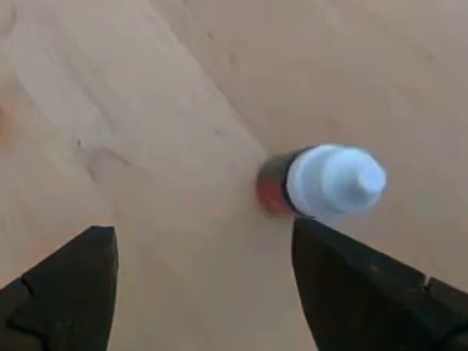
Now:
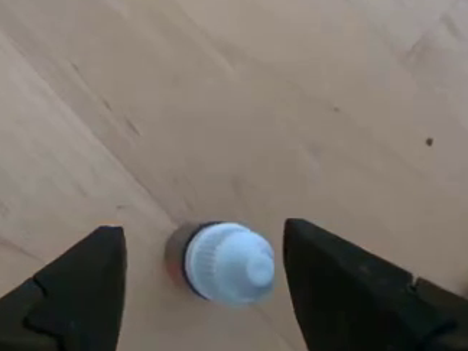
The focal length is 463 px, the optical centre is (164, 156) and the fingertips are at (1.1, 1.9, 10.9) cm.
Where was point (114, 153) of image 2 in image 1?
[216, 84]
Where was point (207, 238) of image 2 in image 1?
[312, 157]
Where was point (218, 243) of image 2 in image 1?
[325, 160]
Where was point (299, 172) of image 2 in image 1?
[388, 114]
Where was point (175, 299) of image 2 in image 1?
[266, 220]
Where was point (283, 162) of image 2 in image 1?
[373, 103]
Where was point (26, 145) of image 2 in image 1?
[136, 69]
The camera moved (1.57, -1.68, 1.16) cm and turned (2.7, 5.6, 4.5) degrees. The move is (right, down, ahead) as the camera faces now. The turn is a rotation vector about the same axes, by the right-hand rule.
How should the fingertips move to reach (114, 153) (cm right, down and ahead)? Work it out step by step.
In image 1: (216, 84)
Lens distortion: small
Without the rotation = (216, 84) rotated by (-2.7, -5.6, -4.5) degrees = (166, 104)
Parallax in x = 166 - 114 = 52 px
Pixels from centre = 166 - 164 = 2 px
Depth = (focal length · move right - pixels from centre · move ahead) / parallax = (463 · 1.57 - 2 · 1.16) / 52 = (726.91 - 2.32) / 52 = 724.59 / 52 = 13.9 cm
Right of the camera = (x - centre x) · depth / focal length = (114 - 164) · 13.9 / 463 = -1.5 cm
Down from the camera = (y - centre y) · depth / focal length = (153 - 156) · 13.9 / 463 = -0.1 cm
From the fingertips = (right, down, depth) - fingertips = (-1.5, -0.1, 13.9) - (1.1, 1.9, 10.9) = (-2.6, -2.0, 3.0) cm
Is that point where the fingertips would close? no
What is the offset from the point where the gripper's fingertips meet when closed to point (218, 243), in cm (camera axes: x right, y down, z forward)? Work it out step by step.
In image 1: (325, 160)
Lens distortion: small
Without the rotation = (325, 160) rotated by (-2.7, -5.6, -4.5) degrees = (277, 171)
Parallax in y = 171 - 243 = -72 px
Pixels from centre = 171 - 156 = 15 px
Depth = (focal length · move down - pixels from centre · move ahead) / parallax = (463 · (-1.68) - 15 · 1.16) / (-72) = (-777.84 - 17.4) / (-72) = -795.24 / (-72) = 11.0 cm
Right of the camera = (x - centre x) · depth / focal length = (218 - 164) · 11.0 / 463 = 1.3 cm
Down from the camera = (y - centre y) · depth / focal length = (243 - 156) · 11.0 / 463 = 2.1 cm
From the fingertips = (right, down, depth) - fingertips = (1.3, 2.1, 11.0) - (1.1, 1.9, 10.9) = (0.2, 0.2, 0.1) cm
Is that point where the fingertips would close? yes
